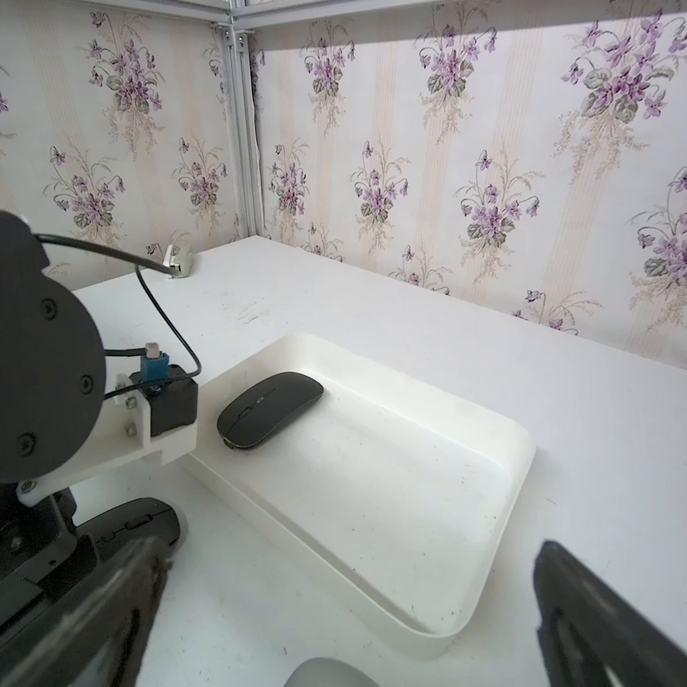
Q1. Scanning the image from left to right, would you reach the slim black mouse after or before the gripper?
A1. before

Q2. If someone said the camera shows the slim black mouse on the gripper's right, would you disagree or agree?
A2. disagree

